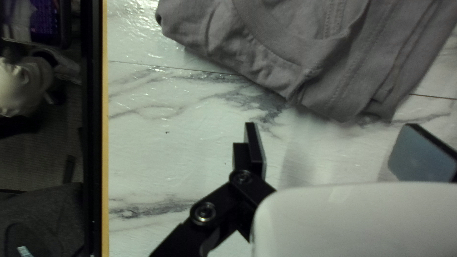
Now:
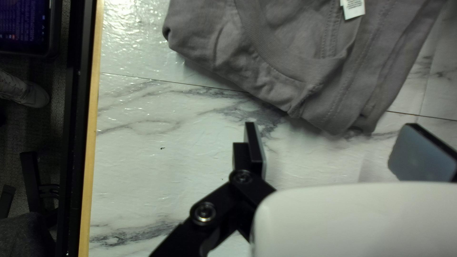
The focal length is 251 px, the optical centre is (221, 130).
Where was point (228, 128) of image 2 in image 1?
[230, 114]
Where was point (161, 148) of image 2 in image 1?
[166, 132]
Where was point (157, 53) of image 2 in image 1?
[158, 39]
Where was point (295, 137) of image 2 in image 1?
[302, 123]
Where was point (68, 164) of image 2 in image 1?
[88, 144]
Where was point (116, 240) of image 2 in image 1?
[131, 213]
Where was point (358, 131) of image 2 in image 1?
[375, 118]
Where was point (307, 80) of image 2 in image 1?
[303, 64]
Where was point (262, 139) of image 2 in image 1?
[265, 126]
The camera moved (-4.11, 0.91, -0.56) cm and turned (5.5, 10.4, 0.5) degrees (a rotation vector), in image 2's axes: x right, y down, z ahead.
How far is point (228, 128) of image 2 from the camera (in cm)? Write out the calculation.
Same point in image 1: (230, 114)
Lens distortion: small
Without the rotation = (230, 114) rotated by (-5.5, -10.4, -0.5) degrees = (184, 138)
Disparity in x = 184 - 228 = -44 px
Pixels from centre = 184 - 221 = -37 px
Depth = (focal length * move right - pixels from centre * move ahead) / disparity = (251 * (-4.11) - (-37) * (-0.56)) / (-44) = (-1031.61 - 20.72) / (-44) = -1052.33 / (-44) = 23.9 cm
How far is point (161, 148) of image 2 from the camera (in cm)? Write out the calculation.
Same point in image 1: (166, 132)
Lens distortion: small
Without the rotation = (166, 132) rotated by (-5.5, -10.4, -0.5) degrees = (115, 158)
Disparity in x = 115 - 161 = -46 px
Pixels from centre = 115 - 221 = -106 px
Depth = (focal length * move right - pixels from centre * move ahead) / disparity = (251 * (-4.11) - (-106) * (-0.56)) / (-46) = (-1031.61 - 59.36) / (-46) = -1090.97 / (-46) = 23.7 cm
